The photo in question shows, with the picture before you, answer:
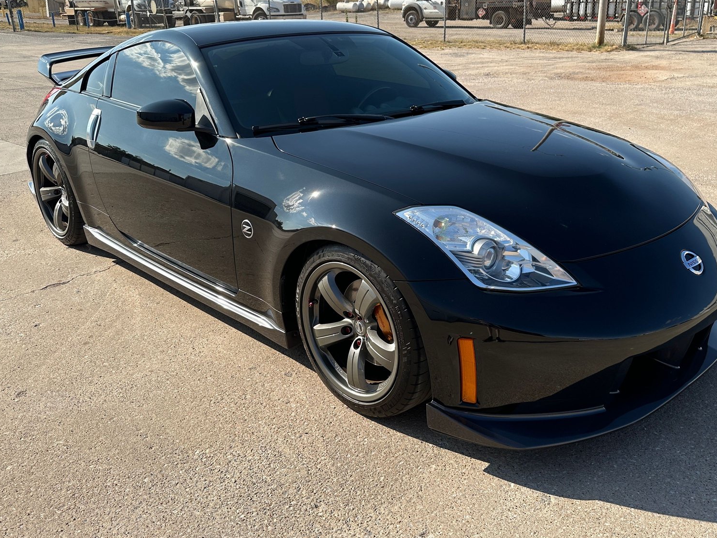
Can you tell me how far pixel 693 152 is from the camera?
6.66 m

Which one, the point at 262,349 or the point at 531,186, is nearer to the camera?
the point at 531,186

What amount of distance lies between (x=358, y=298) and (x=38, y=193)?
335cm

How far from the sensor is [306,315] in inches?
112

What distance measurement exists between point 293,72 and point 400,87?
1.98 ft

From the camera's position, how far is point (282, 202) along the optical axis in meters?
2.80

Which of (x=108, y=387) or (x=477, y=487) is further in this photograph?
(x=108, y=387)

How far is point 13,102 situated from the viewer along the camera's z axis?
37.7 feet

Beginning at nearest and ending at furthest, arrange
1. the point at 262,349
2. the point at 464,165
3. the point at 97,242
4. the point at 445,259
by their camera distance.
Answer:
the point at 445,259, the point at 464,165, the point at 262,349, the point at 97,242

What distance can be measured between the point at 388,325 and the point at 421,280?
314 mm

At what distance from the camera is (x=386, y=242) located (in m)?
2.41

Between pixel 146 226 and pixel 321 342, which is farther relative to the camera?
pixel 146 226

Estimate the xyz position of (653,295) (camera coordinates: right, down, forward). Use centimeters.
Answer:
(100, 9, 232)

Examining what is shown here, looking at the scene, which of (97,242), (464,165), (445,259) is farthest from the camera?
(97,242)

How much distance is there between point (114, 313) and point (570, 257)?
8.50 ft

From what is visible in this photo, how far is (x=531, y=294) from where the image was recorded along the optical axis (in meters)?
2.26

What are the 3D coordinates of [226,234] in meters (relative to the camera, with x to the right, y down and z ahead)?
(-0.58, -0.15, 3.10)

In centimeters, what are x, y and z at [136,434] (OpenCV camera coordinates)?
(-87, 65, 280)

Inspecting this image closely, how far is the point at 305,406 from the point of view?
2926 mm

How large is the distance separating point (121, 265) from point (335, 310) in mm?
2378

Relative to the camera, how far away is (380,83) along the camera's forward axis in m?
3.65

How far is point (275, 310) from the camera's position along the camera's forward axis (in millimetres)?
2985

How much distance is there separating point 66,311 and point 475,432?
8.56ft
